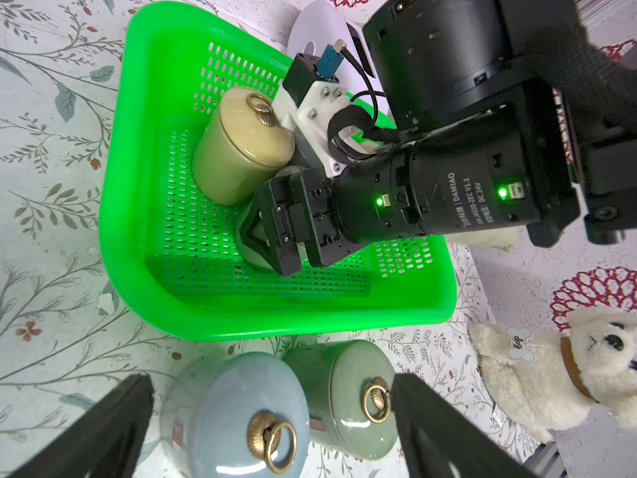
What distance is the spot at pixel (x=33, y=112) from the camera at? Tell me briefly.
Estimated at 19.2 cm.
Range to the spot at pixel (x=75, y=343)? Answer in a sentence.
The camera is 16.8 cm from the spot at pixel (x=75, y=343).
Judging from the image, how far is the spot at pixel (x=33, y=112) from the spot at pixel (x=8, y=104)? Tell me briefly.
Roughly 1.6 cm in a straight line.
